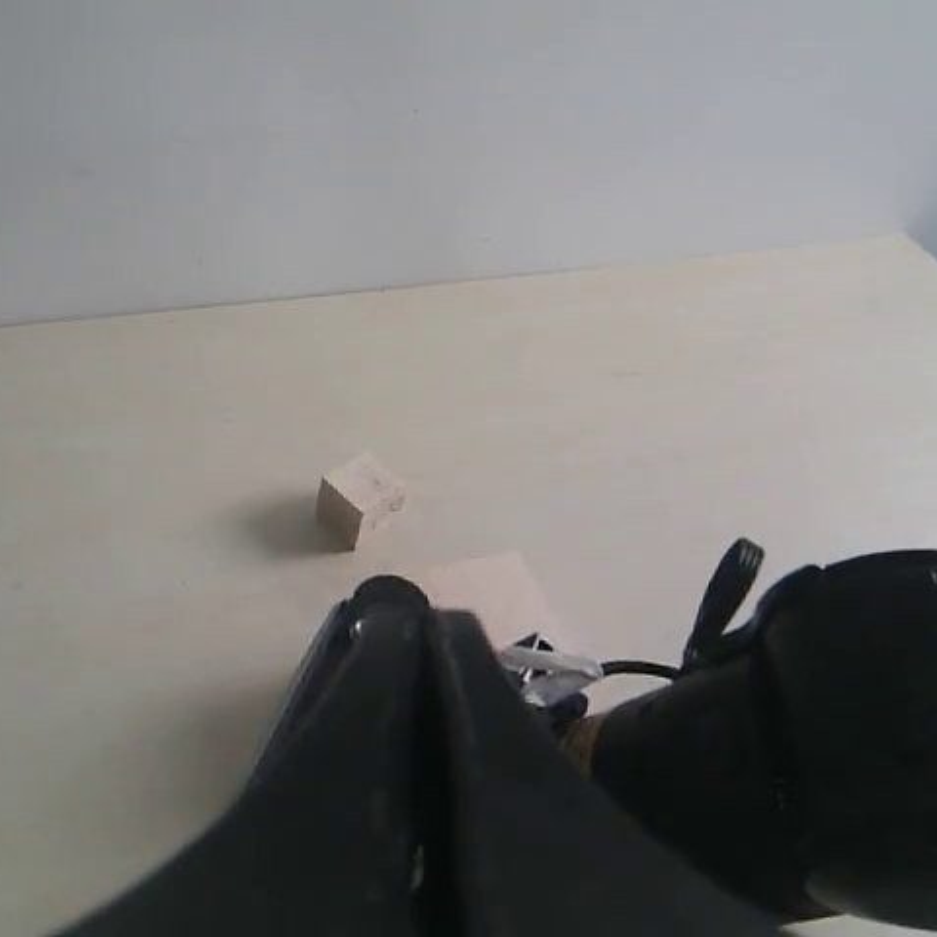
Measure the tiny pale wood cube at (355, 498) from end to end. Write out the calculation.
Physical span ~ 5.4 cm
Edges: (326, 528), (386, 468)
Span in pixels = sqrt((386 - 326)**2 + (528 - 468)**2) = 85 px
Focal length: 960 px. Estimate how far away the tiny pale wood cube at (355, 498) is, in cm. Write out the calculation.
Distance = focal length * physical span / span in pixels = 960 * 5.4 / 85 = 61.0 cm
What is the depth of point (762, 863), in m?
0.254
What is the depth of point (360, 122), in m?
0.690
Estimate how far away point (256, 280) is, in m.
0.762
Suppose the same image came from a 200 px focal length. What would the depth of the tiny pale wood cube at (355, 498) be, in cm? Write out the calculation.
Distance = focal length * physical span / span in pixels = 200 * 5.4 / 85 = 12.7 cm
